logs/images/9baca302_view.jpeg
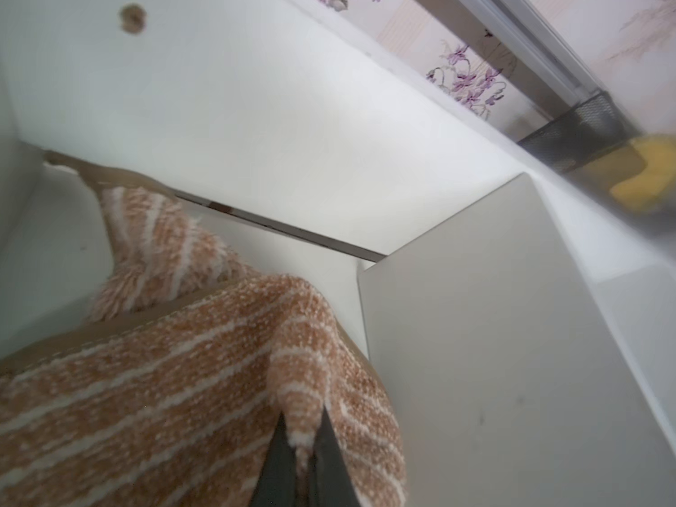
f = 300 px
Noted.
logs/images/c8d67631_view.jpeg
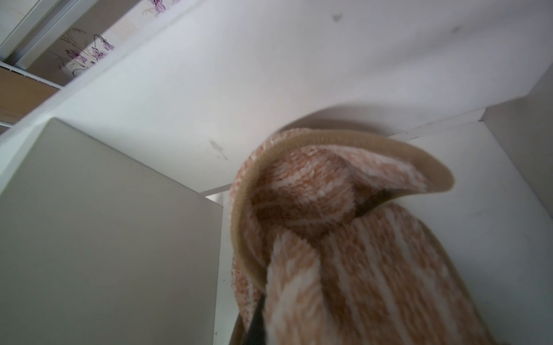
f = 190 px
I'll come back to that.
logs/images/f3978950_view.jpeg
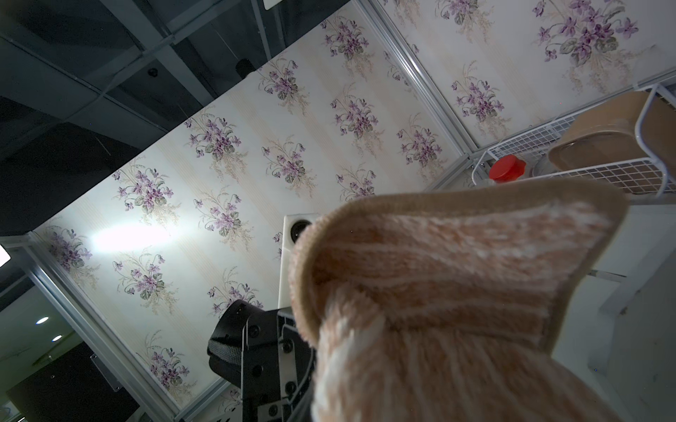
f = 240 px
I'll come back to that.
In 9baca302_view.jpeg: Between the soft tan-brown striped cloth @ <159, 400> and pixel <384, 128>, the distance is 0.118 meters.
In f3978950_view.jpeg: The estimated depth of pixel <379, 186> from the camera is 0.672 meters.
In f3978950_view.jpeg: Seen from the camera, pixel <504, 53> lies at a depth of 0.494 meters.
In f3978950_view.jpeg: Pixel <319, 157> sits 0.643 meters from the camera.
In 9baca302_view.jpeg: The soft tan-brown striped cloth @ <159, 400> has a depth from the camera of 0.094 meters.
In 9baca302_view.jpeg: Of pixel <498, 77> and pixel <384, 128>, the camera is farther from pixel <498, 77>.
